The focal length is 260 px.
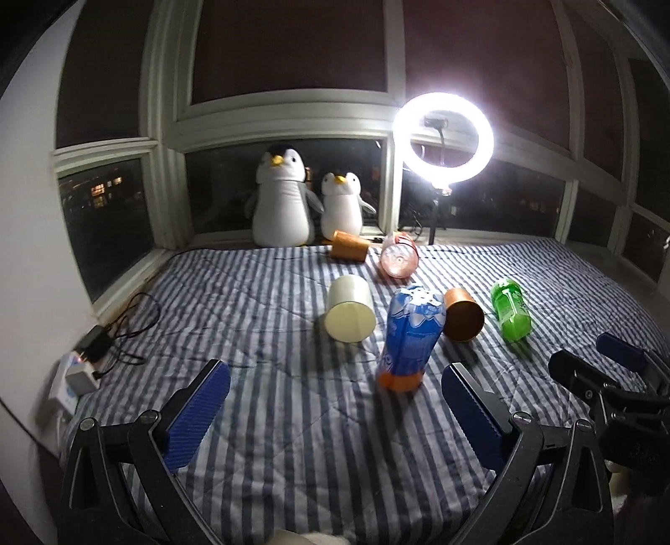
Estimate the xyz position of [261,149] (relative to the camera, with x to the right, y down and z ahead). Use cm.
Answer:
(-22.7, -41.4, 68.6)

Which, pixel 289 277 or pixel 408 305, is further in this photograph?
pixel 289 277

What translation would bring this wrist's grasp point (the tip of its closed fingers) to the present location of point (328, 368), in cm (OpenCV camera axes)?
(-1.1, 7.8, 20.7)

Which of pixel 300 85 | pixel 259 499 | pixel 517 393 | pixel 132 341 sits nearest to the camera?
pixel 259 499

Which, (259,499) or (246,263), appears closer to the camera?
(259,499)

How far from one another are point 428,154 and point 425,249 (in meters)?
0.304

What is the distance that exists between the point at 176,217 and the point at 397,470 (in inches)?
34.39

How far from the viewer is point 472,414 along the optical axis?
0.080 metres

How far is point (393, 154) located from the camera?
0.683 m

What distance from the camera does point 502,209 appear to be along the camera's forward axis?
832 mm

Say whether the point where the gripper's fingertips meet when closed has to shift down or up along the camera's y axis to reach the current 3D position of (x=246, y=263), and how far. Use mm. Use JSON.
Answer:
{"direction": "up", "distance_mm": 87}

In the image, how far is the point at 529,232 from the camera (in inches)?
34.98

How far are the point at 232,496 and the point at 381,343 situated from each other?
293 millimetres

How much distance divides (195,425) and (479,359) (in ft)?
1.260

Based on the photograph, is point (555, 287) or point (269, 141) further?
point (269, 141)

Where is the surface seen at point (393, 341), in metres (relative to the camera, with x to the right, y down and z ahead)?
(0.063, 0.062, 0.278)

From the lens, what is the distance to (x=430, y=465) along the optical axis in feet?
0.687

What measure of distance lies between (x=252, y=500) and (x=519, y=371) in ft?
1.298

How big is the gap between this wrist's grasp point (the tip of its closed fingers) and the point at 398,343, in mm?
160

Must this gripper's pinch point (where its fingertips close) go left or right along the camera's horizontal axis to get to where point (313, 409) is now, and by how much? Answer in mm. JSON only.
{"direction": "left", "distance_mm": 28}

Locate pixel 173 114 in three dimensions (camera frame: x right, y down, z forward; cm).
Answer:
(-49.2, -51.7, 53.5)

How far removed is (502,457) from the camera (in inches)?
2.19

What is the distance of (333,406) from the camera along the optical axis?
28.5 cm

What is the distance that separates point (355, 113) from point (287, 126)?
7.56 inches

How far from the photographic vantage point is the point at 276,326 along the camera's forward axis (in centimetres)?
41.2

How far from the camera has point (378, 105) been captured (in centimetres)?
59.2

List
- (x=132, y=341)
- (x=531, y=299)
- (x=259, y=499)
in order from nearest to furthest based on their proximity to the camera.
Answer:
(x=259, y=499) → (x=132, y=341) → (x=531, y=299)
